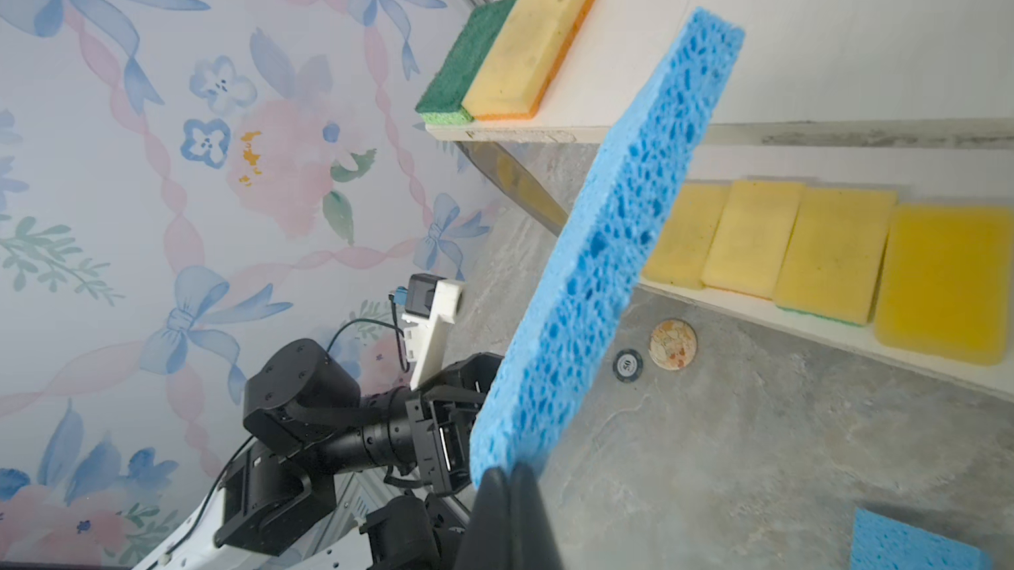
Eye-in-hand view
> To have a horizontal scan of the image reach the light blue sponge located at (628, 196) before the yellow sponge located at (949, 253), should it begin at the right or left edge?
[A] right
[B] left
B
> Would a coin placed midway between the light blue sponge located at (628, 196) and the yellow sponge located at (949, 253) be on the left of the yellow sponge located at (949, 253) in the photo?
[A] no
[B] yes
B
